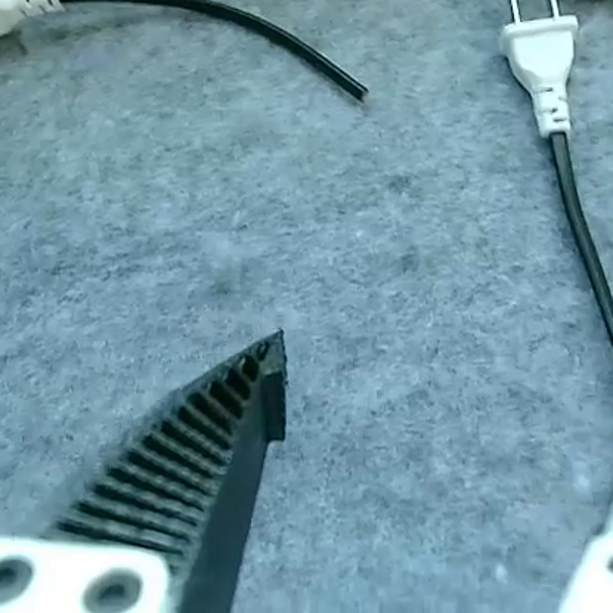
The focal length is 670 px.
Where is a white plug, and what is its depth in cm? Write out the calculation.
Location: (536, 48)
Edges: (508, 59), (570, 64)
Apparent size = √((570 - 508)² + (64 - 59)²) = 62 px
Real size ≈ 1.9 cm
Depth = focal length × real size / apparent size = 670 × 1.9 / 62 = 20.5 cm
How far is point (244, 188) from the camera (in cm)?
22.0
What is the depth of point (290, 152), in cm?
22.2
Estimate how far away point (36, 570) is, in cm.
7.3
